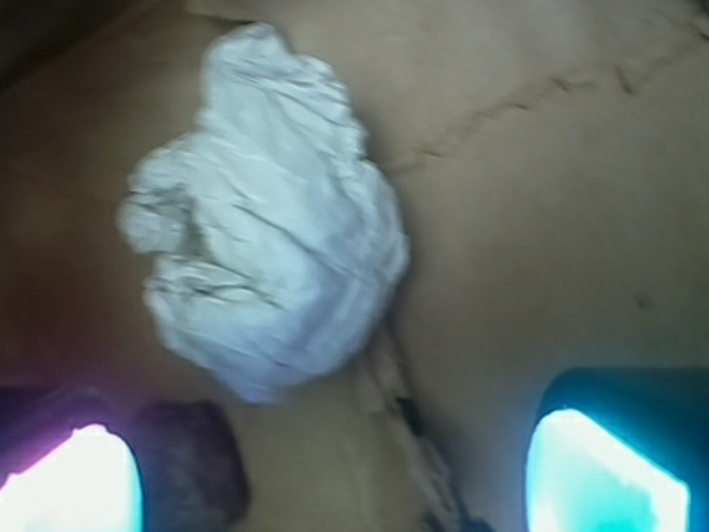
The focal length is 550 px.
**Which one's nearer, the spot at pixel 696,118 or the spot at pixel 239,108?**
spot at pixel 239,108

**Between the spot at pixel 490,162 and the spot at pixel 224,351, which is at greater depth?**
spot at pixel 490,162

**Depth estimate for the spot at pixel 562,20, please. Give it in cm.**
12.1

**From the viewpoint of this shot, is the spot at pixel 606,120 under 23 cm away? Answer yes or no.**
yes

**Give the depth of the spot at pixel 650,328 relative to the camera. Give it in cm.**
13.4

